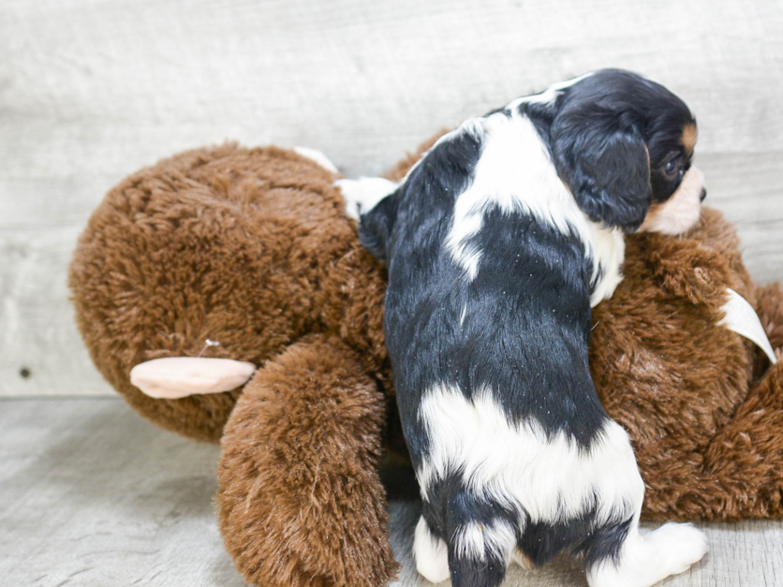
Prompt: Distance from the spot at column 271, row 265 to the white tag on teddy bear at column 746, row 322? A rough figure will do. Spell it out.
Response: twenty-eight centimetres

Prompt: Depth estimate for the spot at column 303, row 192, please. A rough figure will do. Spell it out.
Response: sixty-one centimetres

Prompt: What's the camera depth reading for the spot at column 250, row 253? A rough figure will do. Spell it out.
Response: fifty-eight centimetres

